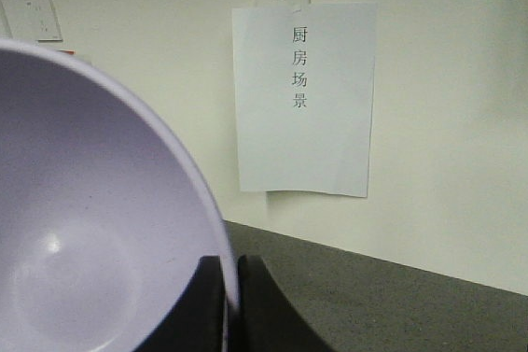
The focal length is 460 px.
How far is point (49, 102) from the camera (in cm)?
13.8
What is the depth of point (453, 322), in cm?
63.0
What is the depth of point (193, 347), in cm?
7.5
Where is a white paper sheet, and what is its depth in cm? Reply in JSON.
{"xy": [302, 60], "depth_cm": 68.2}
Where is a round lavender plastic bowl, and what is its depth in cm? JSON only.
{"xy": [78, 218], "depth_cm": 16.7}
